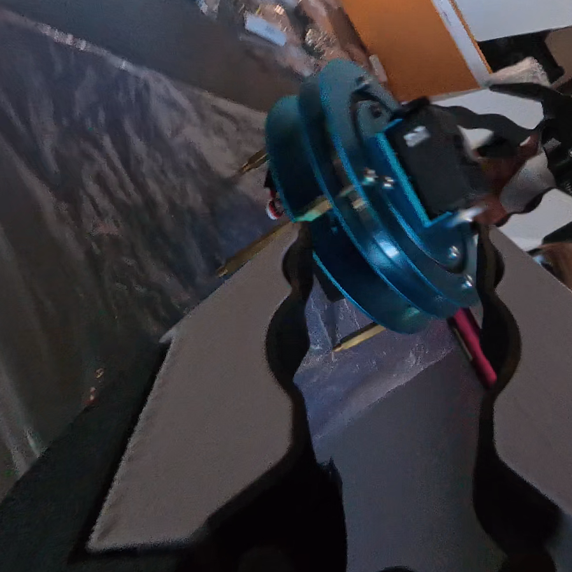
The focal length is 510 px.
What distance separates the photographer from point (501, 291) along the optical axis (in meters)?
0.098

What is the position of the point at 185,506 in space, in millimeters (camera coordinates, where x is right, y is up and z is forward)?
(-11, -28, 70)

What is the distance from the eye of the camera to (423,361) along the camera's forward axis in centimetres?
31.5

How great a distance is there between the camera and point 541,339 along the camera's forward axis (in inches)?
3.31

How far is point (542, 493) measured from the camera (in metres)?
0.061

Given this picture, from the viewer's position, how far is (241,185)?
0.843ft

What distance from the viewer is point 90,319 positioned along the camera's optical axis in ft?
0.553

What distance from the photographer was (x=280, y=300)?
10.4 centimetres

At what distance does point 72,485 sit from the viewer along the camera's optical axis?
0.076m

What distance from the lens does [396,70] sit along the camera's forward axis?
532 millimetres
